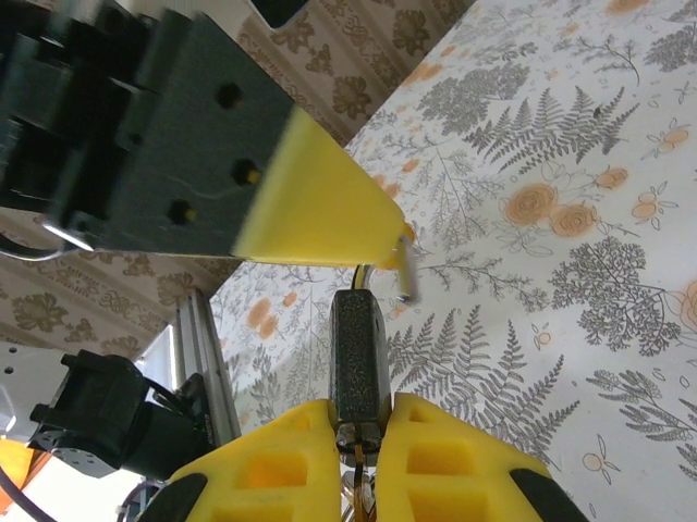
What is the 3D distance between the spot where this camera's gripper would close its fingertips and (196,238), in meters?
0.054

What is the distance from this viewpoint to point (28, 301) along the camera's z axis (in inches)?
24.16

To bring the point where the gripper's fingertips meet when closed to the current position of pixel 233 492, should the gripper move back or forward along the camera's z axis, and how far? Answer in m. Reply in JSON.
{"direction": "back", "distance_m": 0.033}

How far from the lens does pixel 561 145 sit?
34.2cm

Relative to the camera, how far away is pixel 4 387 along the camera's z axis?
31.8cm

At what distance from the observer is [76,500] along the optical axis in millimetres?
551

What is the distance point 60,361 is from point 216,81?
35.9cm

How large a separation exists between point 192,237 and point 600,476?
8.58 inches

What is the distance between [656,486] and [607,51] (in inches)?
13.76

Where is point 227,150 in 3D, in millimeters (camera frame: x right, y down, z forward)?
(-27, -24, 92)

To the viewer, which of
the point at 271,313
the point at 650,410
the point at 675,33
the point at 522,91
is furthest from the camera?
the point at 271,313

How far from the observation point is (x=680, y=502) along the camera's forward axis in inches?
7.05

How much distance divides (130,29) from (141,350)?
705mm

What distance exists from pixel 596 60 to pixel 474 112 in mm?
120

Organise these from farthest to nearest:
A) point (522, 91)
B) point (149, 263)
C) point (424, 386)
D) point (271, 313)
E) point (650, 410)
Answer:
1. point (149, 263)
2. point (271, 313)
3. point (522, 91)
4. point (424, 386)
5. point (650, 410)

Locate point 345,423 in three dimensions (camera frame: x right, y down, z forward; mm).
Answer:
(-1, 30, 78)

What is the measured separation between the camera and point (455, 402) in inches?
10.80

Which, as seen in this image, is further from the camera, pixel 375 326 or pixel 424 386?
pixel 424 386

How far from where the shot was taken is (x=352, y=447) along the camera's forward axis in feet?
0.255

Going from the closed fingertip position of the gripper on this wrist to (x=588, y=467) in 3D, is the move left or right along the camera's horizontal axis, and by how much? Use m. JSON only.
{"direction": "right", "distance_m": 0.116}

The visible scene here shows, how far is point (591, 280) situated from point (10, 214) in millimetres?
677

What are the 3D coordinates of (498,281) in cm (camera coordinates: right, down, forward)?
(10.6, 1.5, 30.7)

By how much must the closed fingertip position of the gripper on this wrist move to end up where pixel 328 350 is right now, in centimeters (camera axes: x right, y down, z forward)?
(-2.2, 4.7, 29.6)

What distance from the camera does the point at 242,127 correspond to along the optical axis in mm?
91

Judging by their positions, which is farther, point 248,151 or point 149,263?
point 149,263

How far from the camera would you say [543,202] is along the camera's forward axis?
32.0 cm

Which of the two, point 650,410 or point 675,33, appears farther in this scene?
point 675,33
